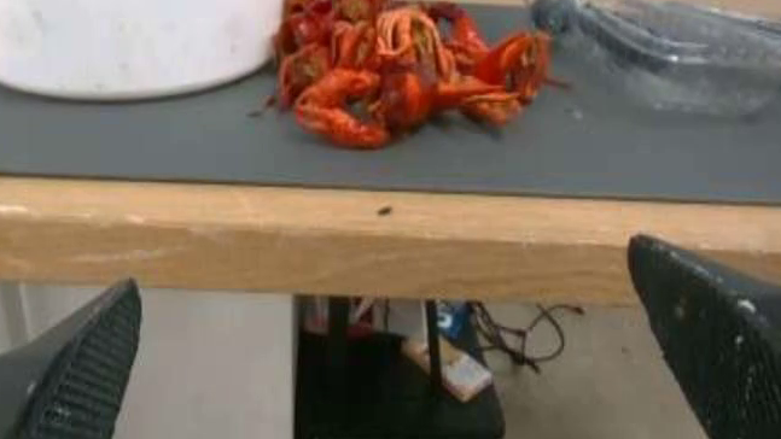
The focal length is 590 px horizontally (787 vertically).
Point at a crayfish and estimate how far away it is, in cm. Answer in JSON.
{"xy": [366, 65], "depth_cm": 28.6}
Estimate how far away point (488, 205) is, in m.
0.24
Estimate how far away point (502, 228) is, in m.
0.23
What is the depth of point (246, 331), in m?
1.03
